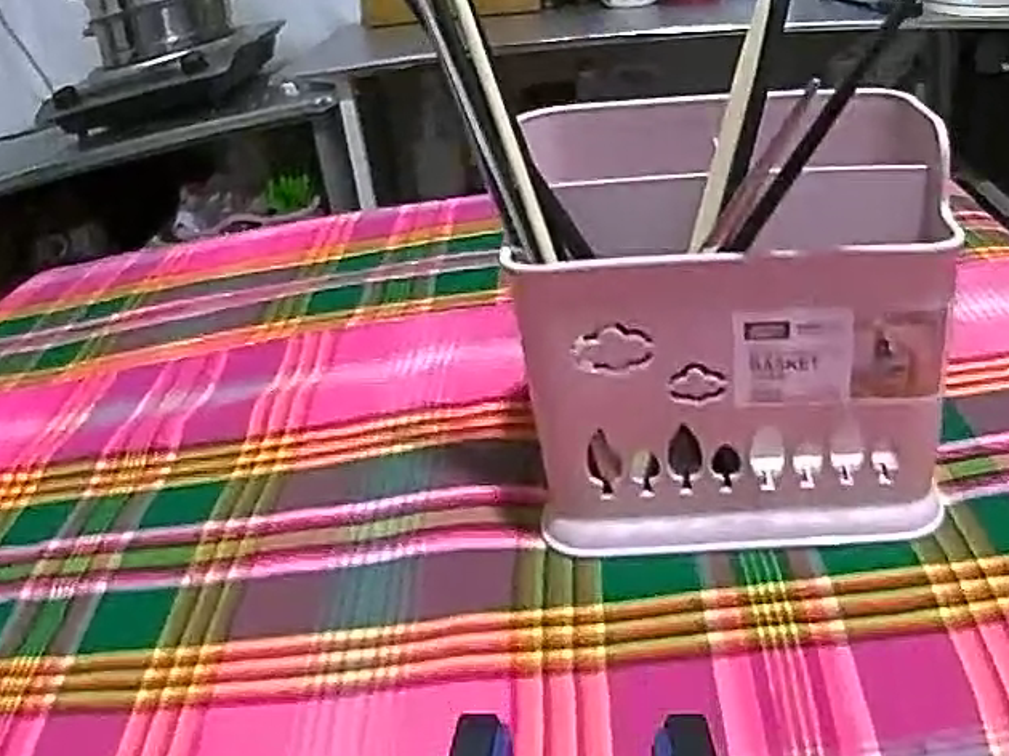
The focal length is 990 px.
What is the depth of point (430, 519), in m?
0.384
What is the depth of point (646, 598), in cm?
33.3
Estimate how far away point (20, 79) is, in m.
1.556
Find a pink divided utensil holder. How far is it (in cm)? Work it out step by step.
Location: (716, 399)
Endpoints: (519, 332), (949, 312)
Size in the image = √((949 − 519)² + (332 − 312)²) = 430 px
Actual size ≈ 13.9 cm
Distance from the camera = focal length × actual size / size in the image = 990 × 13.9 / 430 = 32.0 cm
